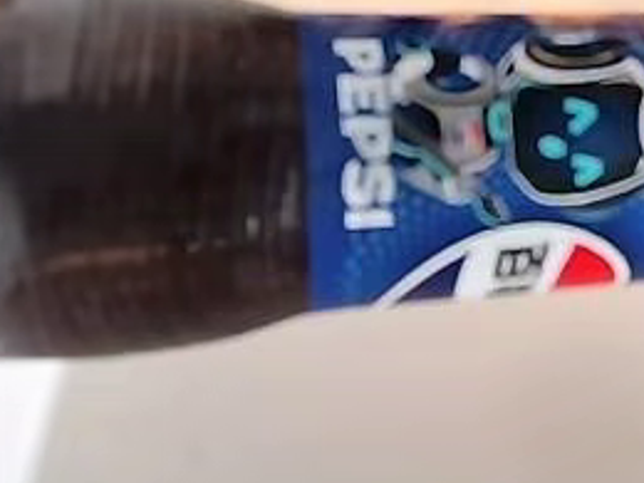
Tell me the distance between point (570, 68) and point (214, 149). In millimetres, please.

60

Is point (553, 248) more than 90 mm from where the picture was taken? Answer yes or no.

yes

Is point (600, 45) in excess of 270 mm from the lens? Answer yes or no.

no

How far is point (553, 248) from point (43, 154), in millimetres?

80

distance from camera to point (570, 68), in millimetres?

126

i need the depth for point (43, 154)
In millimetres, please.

124

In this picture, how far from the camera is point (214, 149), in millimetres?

125

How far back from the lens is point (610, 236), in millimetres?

126

